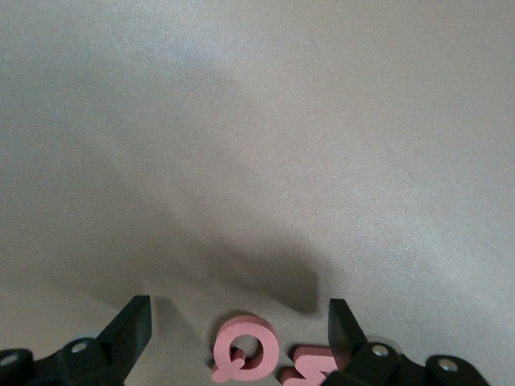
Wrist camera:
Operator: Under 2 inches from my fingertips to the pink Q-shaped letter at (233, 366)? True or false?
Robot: True.
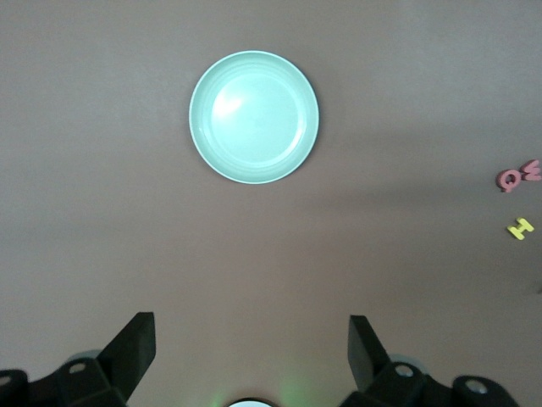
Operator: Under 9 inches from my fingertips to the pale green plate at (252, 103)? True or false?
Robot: False.
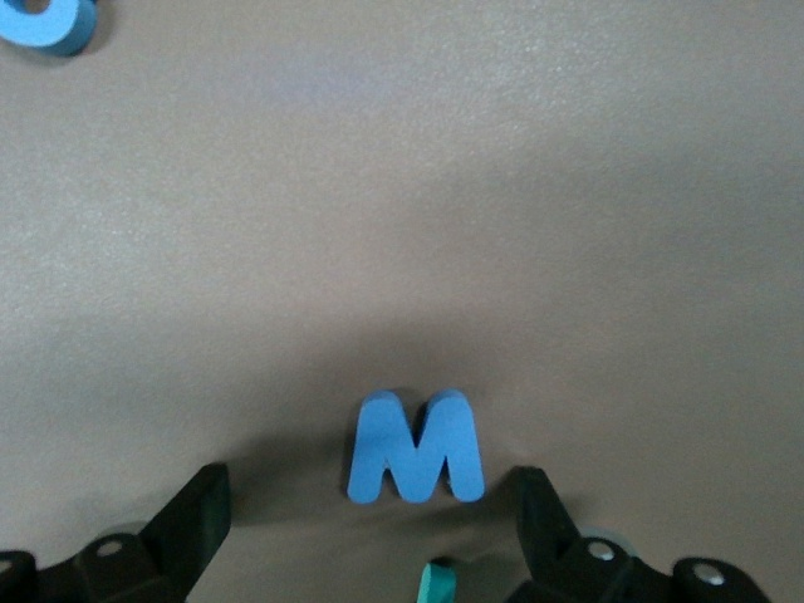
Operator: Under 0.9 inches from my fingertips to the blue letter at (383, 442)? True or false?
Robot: False.
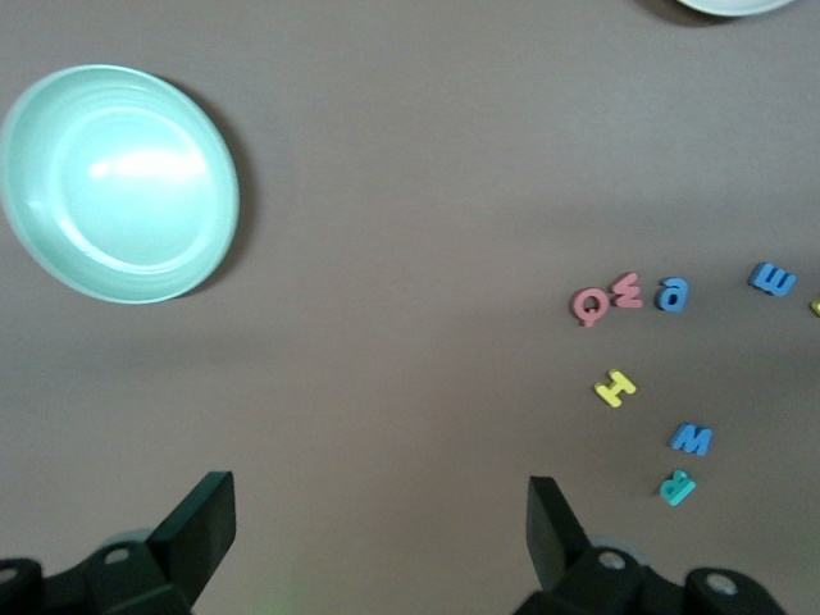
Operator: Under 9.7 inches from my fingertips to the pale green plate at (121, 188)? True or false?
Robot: False.
